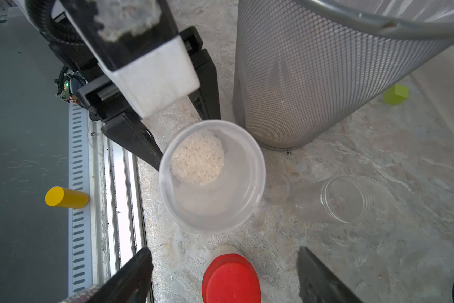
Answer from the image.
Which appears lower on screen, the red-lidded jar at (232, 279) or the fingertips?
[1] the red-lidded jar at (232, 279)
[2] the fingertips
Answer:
[1]
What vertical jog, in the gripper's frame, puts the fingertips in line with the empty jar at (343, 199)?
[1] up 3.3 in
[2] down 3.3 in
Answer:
[2]
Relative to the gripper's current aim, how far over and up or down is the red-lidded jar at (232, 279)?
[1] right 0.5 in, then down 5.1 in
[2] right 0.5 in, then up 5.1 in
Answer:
[1]
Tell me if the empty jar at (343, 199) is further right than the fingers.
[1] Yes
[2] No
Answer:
[1]
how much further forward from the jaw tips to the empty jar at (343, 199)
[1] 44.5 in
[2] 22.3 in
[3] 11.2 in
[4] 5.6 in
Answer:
[4]
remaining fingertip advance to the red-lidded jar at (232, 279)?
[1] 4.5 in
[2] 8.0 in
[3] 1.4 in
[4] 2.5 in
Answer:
[4]
